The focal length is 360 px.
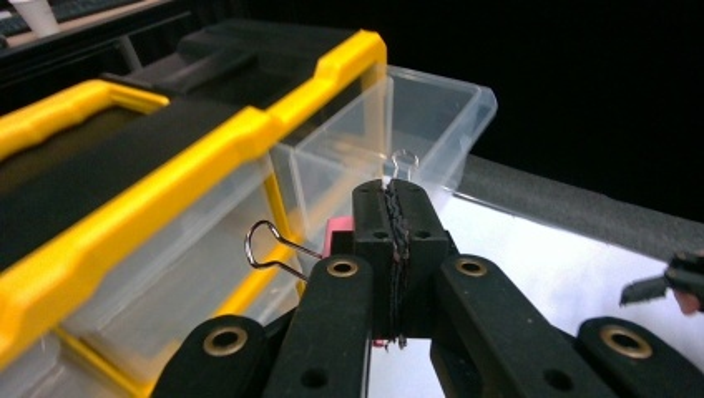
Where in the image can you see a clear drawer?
(432, 125)

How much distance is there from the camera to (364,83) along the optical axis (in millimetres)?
271

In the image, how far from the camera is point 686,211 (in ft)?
3.92

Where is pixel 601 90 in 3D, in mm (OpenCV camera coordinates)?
(756, -326, 1071)

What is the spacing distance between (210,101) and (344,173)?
0.292 feet

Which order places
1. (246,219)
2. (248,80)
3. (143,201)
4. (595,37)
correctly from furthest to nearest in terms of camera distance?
(595,37)
(248,80)
(246,219)
(143,201)

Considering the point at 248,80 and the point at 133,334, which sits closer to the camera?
the point at 133,334

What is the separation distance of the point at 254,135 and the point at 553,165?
1382mm

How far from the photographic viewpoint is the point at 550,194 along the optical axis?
1.37m

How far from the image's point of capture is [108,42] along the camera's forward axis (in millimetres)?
918

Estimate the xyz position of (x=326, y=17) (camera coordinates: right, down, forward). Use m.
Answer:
(-0.091, -0.693, 1.366)

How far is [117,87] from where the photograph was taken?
0.23 metres

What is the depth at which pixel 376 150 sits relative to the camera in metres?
0.29

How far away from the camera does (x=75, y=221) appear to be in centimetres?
13.9

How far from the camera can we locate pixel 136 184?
15.2 centimetres

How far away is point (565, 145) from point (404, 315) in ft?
4.54

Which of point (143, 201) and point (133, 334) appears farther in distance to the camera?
point (133, 334)

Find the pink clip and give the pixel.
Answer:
(331, 226)

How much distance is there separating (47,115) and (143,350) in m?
0.15
